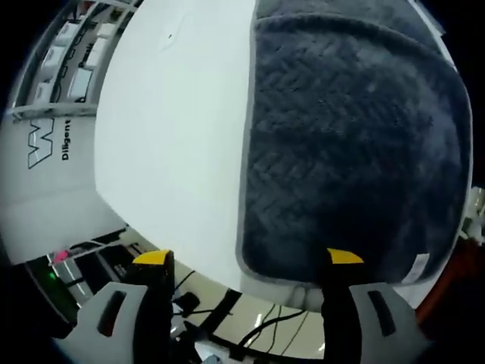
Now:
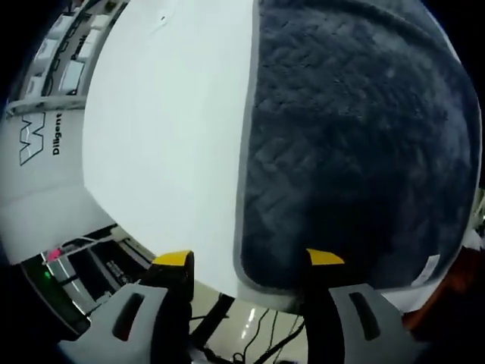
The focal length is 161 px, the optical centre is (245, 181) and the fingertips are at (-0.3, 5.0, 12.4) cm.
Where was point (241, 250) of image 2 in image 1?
[242, 245]
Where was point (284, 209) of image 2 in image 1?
[278, 211]
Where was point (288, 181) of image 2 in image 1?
[279, 187]
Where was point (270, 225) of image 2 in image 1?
[266, 224]
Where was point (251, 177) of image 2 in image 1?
[251, 183]
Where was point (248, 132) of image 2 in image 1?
[247, 147]
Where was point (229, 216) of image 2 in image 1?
[232, 216]
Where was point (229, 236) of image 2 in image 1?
[232, 233]
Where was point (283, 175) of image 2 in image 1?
[276, 183]
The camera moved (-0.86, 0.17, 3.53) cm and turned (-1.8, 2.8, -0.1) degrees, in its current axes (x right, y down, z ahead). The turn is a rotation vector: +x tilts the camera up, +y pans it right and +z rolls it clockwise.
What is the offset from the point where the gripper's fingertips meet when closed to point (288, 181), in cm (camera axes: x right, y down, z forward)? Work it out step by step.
Match in image 1: (279, 187)
Lens distortion: small
Without the rotation = (279, 187) rotated by (1.8, -2.8, 0.1) degrees = (271, 182)
Disparity in x = 271 − 288 = -17 px
Pixels from centre = 271 − 245 = 26 px
Depth = (focal length × move right − pixels from centre × move ahead) ÷ disparity = (161 × (-0.86) − 26 × 3.53) ÷ (-17) = (-138.46 − 91.78) ÷ (-17) = -230.24 ÷ (-17) = 13.5 cm
Right of the camera = (x − centre x) × depth ÷ focal length = (288 − 245) × 13.5 ÷ 161 = 3.6 cm
Down from the camera = (y − centre y) × depth ÷ focal length = (181 − 181) × 13.5 ÷ 161 = 0.0 cm
Offset = (right, down, depth) − fingertips = (3.6, 0.0, 13.5) − (-0.3, 5.0, 12.4) = (3.9, -5.0, 1.1) cm
Between the fingers? no
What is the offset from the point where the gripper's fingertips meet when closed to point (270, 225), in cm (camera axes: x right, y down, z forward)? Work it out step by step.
Match in image 1: (266, 224)
Lens distortion: small
Without the rotation = (266, 224) rotated by (1.8, -2.8, 0.1) degrees = (258, 218)
Disparity in x = 258 − 270 = -12 px
Pixels from centre = 258 − 245 = 13 px
Depth = (focal length × move right − pixels from centre × move ahead) ÷ disparity = (161 × (-0.86) − 13 × 3.53) ÷ (-12) = (-138.46 − 45.89) ÷ (-12) = -184.35 ÷ (-12) = 15.4 cm
Right of the camera ≈ 2.5 cm
Down from the camera ≈ 4.3 cm
Offset = (right, down, depth) − fingertips = (2.5, 4.3, 15.4) − (-0.3, 5.0, 12.4) = (2.8, -0.7, 3.0) cm
Between the fingers? no
